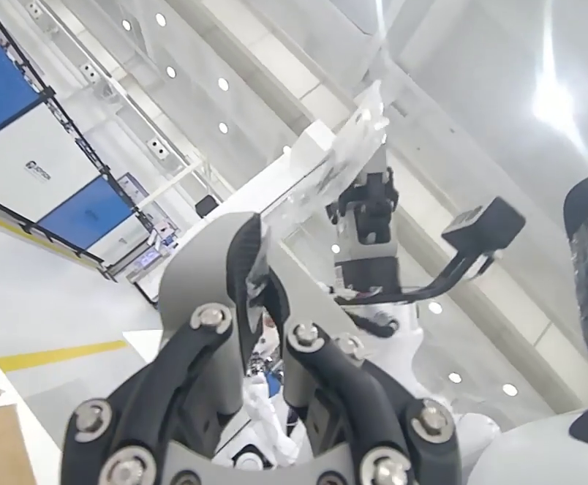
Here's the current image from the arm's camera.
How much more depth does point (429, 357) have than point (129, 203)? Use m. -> 1.64
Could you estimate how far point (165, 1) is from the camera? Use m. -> 5.16
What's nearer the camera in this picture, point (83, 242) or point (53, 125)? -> point (53, 125)
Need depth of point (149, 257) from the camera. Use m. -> 6.27
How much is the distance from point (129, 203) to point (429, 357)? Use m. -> 5.67
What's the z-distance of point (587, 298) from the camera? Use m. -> 0.38
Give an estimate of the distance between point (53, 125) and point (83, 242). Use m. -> 2.26
